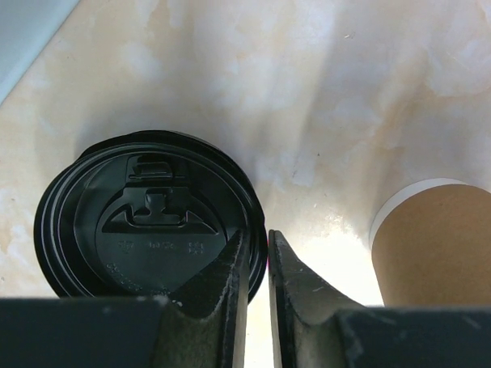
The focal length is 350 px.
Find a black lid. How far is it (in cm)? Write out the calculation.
Location: (146, 206)
Edges: (37, 211), (263, 216)
Size in the image = √((263 − 37)² + (216 − 211)²) = 226 px
Real size ≈ 9.2 cm
Depth = focal length × real size ÷ size in the image = 350 × 9.2 ÷ 226 = 14.2 cm
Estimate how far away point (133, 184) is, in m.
0.143
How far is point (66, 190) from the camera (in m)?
0.138
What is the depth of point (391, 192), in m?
0.171
